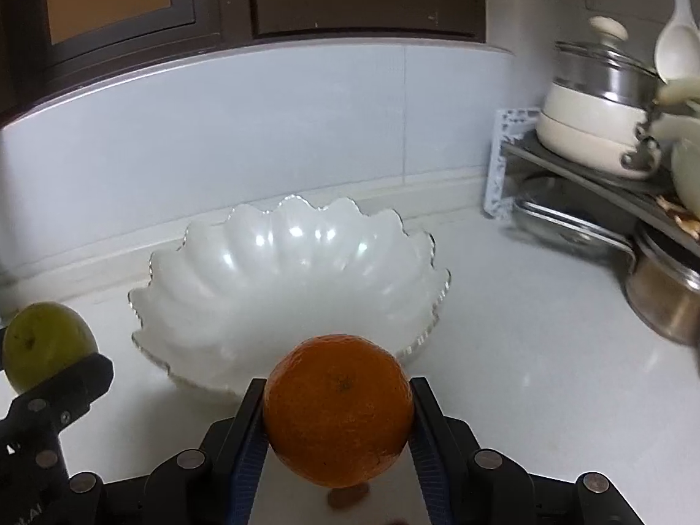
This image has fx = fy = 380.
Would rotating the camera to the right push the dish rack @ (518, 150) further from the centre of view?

no

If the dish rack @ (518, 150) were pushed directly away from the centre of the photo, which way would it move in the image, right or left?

right

